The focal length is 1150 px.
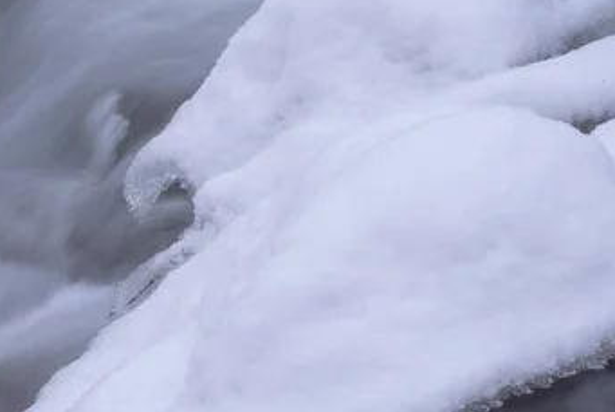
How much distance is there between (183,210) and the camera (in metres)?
4.28

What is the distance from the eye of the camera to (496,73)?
160 inches

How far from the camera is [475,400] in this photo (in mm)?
2787

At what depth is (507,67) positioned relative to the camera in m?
4.12

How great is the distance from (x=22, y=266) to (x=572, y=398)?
2.61 m

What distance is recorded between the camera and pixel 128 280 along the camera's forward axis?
13.8 feet

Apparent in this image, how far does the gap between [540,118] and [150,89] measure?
2565 millimetres

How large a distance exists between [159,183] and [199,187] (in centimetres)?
27

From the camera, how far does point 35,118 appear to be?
5.74 m

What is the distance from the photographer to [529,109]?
11.8 ft

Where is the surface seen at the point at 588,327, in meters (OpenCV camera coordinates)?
(0.69, 0.30, 2.90)

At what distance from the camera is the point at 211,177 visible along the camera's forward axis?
4237 millimetres

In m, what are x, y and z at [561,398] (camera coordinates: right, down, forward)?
(0.62, 0.47, 2.84)

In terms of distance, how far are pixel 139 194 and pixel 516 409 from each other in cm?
213

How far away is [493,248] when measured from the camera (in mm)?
2957

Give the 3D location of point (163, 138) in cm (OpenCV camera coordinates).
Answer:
(-57, -27, 454)

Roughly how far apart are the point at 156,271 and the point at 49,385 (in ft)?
1.88
